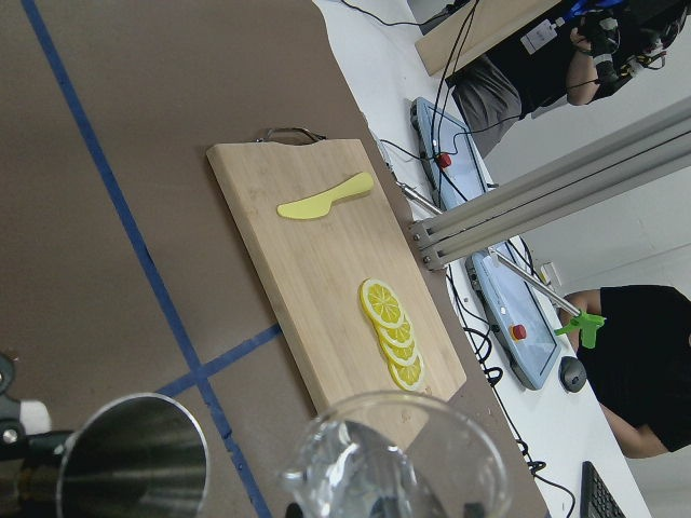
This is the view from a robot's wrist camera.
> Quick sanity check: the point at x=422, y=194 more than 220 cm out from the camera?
No
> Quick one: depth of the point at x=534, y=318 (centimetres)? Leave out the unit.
109.4
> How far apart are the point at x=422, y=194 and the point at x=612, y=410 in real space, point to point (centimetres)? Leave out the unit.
108.4
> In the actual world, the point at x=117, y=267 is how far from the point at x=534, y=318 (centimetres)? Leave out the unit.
94.7
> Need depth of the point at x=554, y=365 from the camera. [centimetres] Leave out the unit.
116.3
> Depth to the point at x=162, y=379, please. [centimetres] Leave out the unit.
34.6
